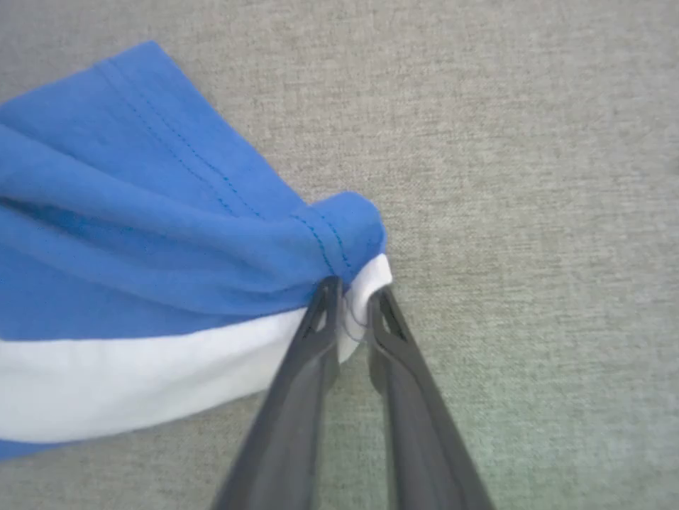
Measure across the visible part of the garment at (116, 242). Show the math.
True size ≈ 11.2 cm
Edge pixels: (89, 69), (145, 425)
Apparent size = √((145 - 89)² + (425 - 69)²) = 360 px
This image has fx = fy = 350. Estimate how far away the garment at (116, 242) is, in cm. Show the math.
Depth = focal length × true size / apparent size = 350 × 11.2 / 360 = 10.9 cm
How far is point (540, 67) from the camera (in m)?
0.106
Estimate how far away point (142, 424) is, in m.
0.101
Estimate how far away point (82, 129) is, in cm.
10.8
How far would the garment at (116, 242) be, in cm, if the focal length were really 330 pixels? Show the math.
Depth = focal length × true size / apparent size = 330 × 11.2 / 360 = 10.3 cm
